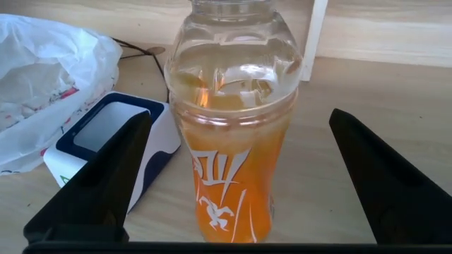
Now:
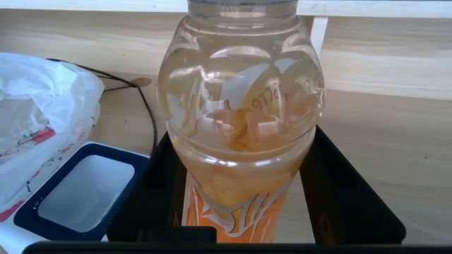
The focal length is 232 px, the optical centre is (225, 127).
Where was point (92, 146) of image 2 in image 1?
[114, 95]
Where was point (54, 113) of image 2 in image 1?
[78, 74]
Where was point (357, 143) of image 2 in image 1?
[356, 105]
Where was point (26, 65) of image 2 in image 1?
[53, 30]
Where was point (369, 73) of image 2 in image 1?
[377, 40]
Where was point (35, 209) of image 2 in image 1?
[72, 139]
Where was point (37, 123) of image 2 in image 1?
[65, 84]
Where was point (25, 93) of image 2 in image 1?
[53, 57]
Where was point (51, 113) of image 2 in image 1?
[77, 75]
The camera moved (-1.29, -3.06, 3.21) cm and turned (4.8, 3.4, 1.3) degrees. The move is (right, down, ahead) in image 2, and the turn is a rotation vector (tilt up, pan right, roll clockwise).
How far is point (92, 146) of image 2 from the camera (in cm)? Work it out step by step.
In image 1: (114, 95)
Lens distortion: small
Without the rotation = (114, 95) rotated by (-4.8, -3.4, -1.3) degrees = (97, 117)
Shift in y = 117 - 146 = -29 px
Pixels from centre = 117 - 127 = -10 px
Depth = (focal length * move down - pixels from centre * move ahead) / shift = (232 * (-3.06) - (-10) * 3.21) / (-29) = (-709.92 - (-32.1)) / (-29) = -677.82 / (-29) = 23.4 cm
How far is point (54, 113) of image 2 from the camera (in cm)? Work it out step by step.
In image 1: (78, 74)
Lens distortion: small
Without the rotation = (78, 74) rotated by (-4.8, -3.4, -1.3) degrees = (59, 96)
Shift in y = 96 - 113 = -17 px
Pixels from centre = 96 - 127 = -31 px
Depth = (focal length * move down - pixels from centre * move ahead) / shift = (232 * (-3.06) - (-31) * 3.21) / (-17) = (-709.92 - (-99.51)) / (-17) = -610.41 / (-17) = 35.9 cm
